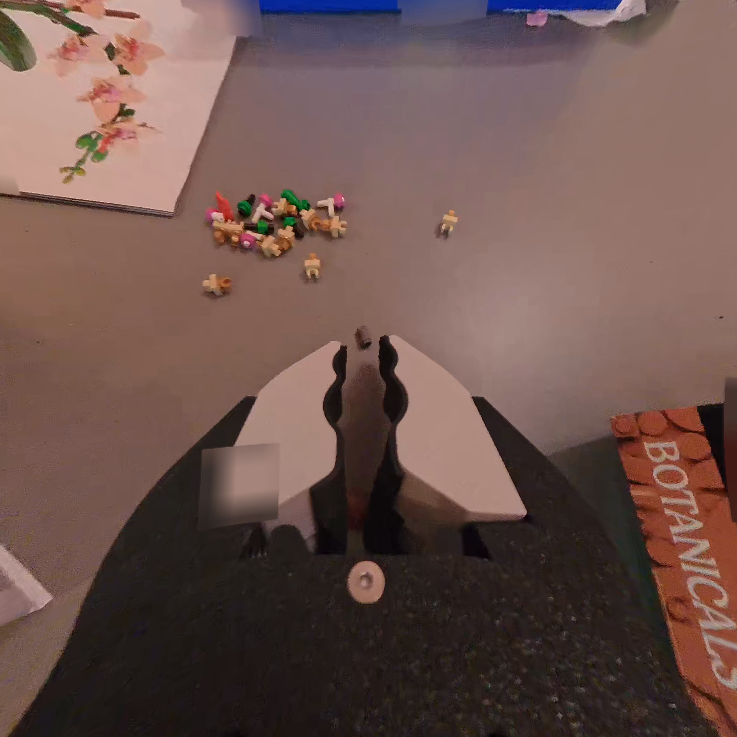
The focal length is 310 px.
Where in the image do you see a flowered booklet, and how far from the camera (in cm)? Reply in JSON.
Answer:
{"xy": [119, 131], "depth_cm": 19.2}

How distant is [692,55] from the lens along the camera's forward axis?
0.723 ft

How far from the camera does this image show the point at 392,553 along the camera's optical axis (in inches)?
5.24

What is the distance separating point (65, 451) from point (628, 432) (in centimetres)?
23.5

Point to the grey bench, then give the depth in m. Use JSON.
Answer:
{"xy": [518, 167], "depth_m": 0.192}

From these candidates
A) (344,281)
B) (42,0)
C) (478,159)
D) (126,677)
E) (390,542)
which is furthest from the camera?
(42,0)

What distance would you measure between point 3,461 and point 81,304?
80 millimetres

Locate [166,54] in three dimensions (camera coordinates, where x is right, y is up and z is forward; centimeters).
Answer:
(-13.7, 21.4, 21.0)

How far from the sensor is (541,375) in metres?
0.156

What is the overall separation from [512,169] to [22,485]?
12.00 inches

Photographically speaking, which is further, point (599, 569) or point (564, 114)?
point (564, 114)

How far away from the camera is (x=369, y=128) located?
0.652ft

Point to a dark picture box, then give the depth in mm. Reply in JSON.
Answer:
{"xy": [686, 518], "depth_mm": 96}

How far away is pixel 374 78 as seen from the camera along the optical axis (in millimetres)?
211

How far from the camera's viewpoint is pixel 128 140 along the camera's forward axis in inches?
7.48

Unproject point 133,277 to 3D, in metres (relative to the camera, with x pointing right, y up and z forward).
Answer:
(-0.127, 0.049, 0.167)

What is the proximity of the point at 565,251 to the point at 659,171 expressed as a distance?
0.090 meters

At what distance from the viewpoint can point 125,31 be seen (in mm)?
214

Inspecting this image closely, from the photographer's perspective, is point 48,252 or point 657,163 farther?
point 657,163

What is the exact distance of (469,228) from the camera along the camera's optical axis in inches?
7.06
